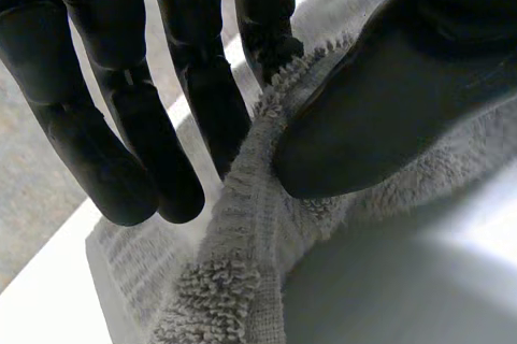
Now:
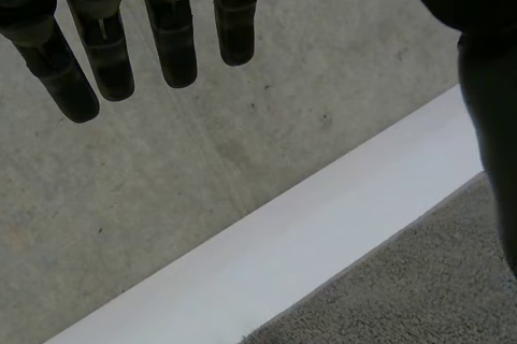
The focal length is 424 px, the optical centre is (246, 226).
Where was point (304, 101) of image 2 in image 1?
out of view
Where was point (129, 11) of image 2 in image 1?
out of view
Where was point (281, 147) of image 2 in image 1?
out of view
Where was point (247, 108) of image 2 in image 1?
out of view
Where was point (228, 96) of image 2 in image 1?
out of view
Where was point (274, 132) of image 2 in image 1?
out of view
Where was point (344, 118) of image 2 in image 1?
out of view
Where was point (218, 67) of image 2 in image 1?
out of view
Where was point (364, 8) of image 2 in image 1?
out of view
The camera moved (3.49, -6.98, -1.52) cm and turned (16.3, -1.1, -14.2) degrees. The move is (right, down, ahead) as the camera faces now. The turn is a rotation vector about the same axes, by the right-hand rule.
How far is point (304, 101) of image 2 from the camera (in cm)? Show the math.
Match in image 1: out of view, so can't triangulate
Depth ≈ 72.6 cm
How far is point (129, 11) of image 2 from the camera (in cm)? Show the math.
Match in image 1: out of view, so can't triangulate
Depth ≈ 60.8 cm
